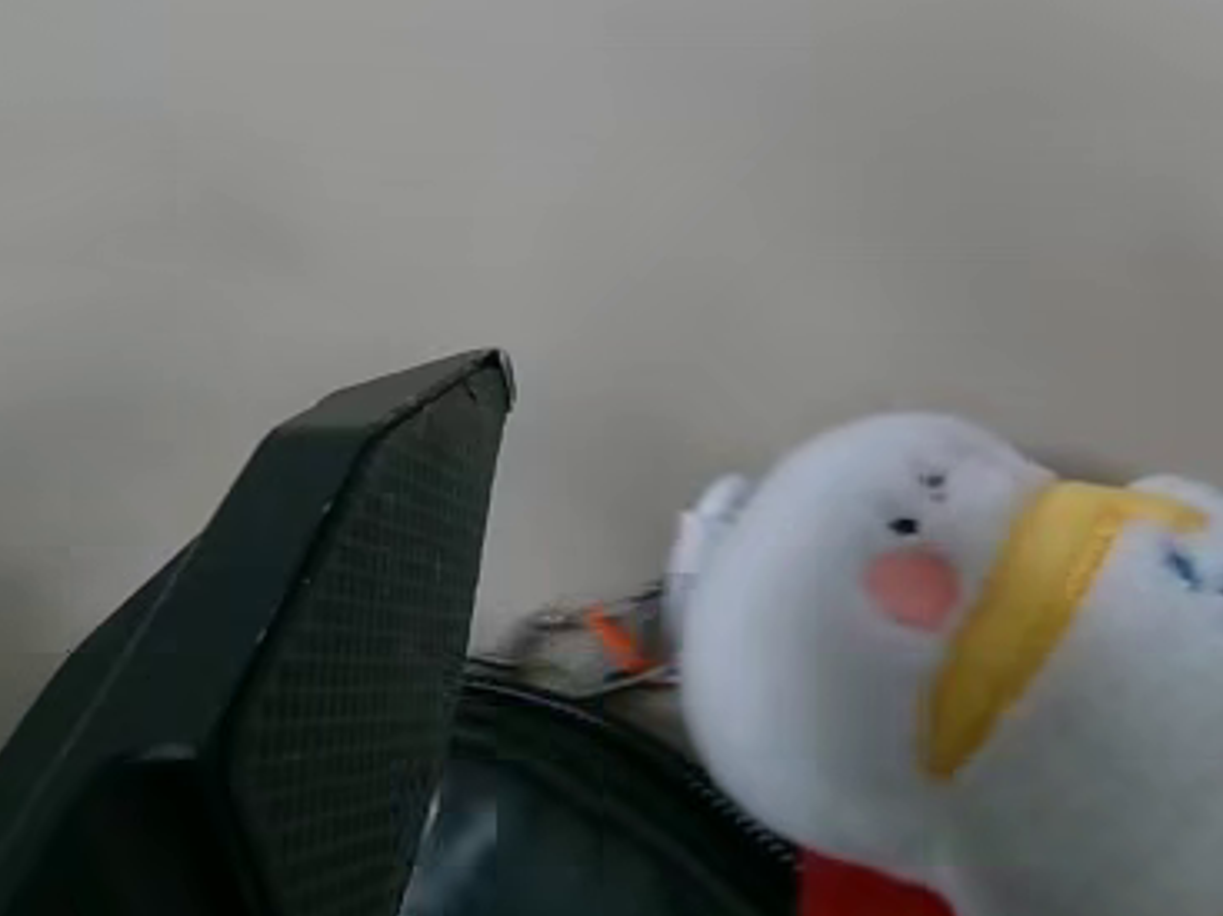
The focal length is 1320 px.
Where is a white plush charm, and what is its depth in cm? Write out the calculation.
Location: (1051, 697)
Edge pixels: (942, 895), (1054, 476)
Size in pixels = √((1054 − 942)² + (895 − 476)²) = 434 px
Actual size ≈ 4.5 cm
Depth = focal length × actual size / size in pixels = 1320 × 4.5 / 434 = 13.7 cm
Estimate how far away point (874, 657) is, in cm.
13.2
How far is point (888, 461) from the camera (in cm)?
14.6
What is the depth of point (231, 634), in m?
0.06
